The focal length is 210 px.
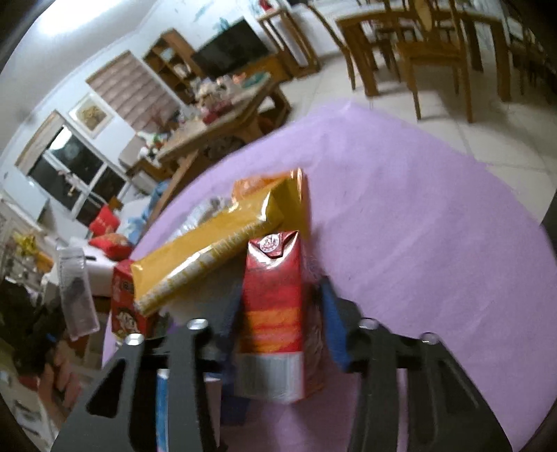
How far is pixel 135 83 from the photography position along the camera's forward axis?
2.643m

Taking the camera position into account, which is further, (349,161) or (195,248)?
(349,161)

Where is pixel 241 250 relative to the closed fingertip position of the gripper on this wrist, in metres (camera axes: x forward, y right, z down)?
(0.002, -0.025, -0.026)

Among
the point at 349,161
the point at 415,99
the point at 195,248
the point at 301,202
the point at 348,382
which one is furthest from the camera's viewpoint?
the point at 415,99

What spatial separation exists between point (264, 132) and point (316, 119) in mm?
1608

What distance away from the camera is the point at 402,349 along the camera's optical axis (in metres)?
0.063

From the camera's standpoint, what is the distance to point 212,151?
1.931 metres

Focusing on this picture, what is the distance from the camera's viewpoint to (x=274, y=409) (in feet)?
0.383

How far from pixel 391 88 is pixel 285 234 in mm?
2083

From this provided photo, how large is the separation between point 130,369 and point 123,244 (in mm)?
1078

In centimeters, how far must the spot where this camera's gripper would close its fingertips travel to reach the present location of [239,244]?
4.0

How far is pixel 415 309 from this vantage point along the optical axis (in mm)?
117

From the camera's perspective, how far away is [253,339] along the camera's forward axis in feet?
0.292

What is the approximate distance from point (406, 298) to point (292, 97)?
8.656 ft

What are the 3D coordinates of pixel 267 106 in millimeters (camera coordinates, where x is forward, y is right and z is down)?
(2003, -142, -1345)

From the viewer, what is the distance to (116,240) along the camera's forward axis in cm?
84.6

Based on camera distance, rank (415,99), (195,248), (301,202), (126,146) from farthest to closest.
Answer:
(126,146) → (415,99) → (301,202) → (195,248)

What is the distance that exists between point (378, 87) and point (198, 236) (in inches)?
84.25

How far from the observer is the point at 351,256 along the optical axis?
161 mm

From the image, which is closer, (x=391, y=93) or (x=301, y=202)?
(x=301, y=202)

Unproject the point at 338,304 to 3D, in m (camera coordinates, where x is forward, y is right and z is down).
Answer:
(0.088, 0.025, 0.031)

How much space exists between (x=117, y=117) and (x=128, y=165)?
1.020 meters

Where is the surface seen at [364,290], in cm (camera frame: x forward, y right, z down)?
(14.3, 6.0, 4.1)

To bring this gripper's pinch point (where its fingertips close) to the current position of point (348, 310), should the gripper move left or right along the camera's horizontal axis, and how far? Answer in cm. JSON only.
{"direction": "right", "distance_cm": 2.7}

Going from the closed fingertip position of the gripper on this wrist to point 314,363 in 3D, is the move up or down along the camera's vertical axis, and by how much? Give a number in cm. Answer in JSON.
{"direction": "down", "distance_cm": 2.7}

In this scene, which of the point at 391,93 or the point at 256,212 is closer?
the point at 256,212

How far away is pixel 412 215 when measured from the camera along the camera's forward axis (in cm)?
14.8
